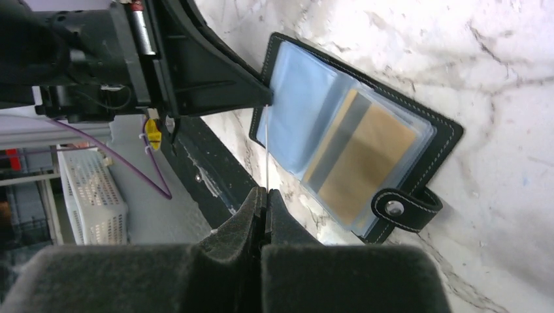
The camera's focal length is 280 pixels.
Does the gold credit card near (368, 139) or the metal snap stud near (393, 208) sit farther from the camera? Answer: The gold credit card
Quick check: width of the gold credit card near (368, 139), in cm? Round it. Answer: About 5 centimetres
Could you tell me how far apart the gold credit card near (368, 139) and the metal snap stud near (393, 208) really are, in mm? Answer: About 49 millimetres
